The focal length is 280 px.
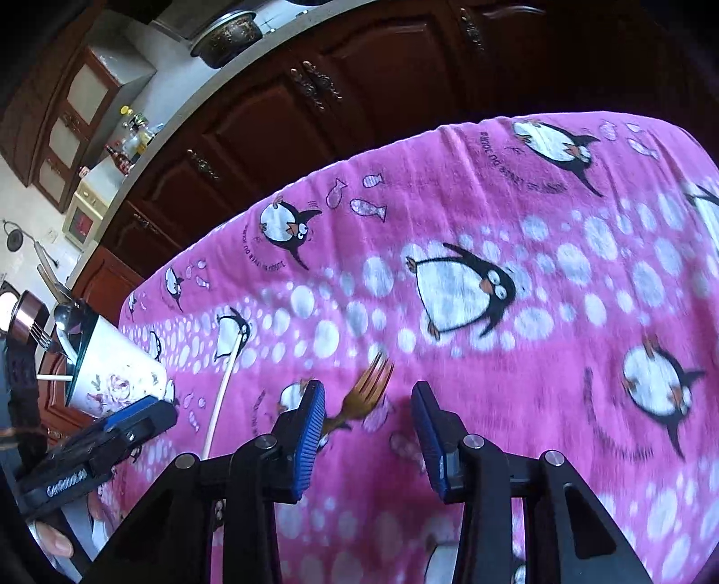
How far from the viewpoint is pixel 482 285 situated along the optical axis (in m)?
0.131

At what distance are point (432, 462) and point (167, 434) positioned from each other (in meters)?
0.264

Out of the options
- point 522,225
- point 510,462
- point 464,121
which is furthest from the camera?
point 464,121

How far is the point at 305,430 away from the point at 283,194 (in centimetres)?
17.3

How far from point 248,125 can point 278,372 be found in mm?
736

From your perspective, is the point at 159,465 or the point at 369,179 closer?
the point at 369,179

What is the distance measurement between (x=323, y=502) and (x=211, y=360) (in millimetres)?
168

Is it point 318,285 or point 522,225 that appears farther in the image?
point 318,285

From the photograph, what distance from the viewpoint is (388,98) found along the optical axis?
52.9 centimetres

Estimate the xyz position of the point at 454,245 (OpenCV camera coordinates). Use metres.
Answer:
(0.049, -0.040, 0.139)

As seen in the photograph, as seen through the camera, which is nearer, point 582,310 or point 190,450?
point 582,310

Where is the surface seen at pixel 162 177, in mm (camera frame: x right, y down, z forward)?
(-668, -475, 655)

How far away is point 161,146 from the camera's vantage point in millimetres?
549

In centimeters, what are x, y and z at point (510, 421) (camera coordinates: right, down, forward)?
(6.3, 4.3, 10.0)

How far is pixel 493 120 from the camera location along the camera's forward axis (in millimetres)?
125

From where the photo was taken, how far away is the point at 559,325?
10.6 centimetres

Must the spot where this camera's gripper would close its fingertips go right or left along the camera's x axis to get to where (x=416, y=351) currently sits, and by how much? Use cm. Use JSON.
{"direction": "right", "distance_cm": 2.6}

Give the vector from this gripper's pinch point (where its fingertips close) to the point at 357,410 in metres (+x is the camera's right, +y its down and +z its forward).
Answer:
(-0.004, 0.011, 0.010)

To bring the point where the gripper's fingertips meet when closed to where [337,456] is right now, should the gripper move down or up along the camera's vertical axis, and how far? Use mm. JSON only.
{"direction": "down", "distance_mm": 33}

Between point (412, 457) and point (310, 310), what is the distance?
0.116 meters

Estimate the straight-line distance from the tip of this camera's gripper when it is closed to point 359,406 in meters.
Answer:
0.014

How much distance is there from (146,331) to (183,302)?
13.4 cm

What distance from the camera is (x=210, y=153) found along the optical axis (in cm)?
62.7

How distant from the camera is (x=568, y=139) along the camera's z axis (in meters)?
0.100

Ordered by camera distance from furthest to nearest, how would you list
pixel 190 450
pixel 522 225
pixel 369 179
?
pixel 190 450
pixel 369 179
pixel 522 225

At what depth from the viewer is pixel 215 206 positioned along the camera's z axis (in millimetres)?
796

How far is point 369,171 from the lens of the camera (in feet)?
0.518
